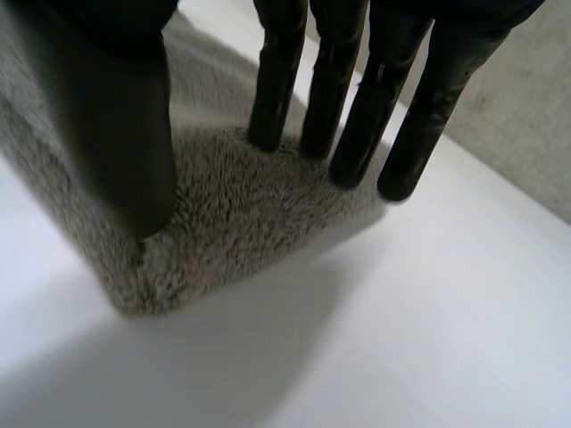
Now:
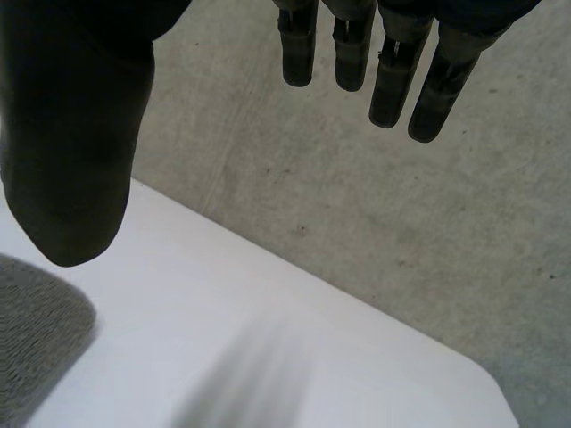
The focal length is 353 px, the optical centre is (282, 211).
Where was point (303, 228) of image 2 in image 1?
[484, 101]
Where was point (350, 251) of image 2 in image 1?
[542, 137]
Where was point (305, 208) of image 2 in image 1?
[496, 74]
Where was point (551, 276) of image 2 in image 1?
out of view
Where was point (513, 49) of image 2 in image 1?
out of view
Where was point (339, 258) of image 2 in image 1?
[523, 144]
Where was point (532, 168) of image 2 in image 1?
out of view
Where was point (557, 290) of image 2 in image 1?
out of view
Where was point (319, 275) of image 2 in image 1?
[488, 163]
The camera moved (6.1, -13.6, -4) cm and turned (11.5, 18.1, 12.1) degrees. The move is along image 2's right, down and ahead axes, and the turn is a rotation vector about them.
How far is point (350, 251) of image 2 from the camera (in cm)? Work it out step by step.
Same point in image 1: (542, 137)
Lens distortion: small
Without the rotation = (542, 137) rotated by (-11.5, -18.1, -12.1) degrees = (384, 181)
Shift in y = 181 - 251 = -70 px
Pixels from centre = 181 - 211 = -30 px
Depth = (focal length * move down - pixels from centre * move ahead) / shift = (353 * (-13.6) - (-30) * (-4)) / (-70) = (-4800.8 - 120) / (-70) = -4920.8 / (-70) = 70.3 cm
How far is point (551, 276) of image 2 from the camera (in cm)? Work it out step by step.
Same point in image 1: out of view, so can't triangulate
Depth ≈ 61.0 cm
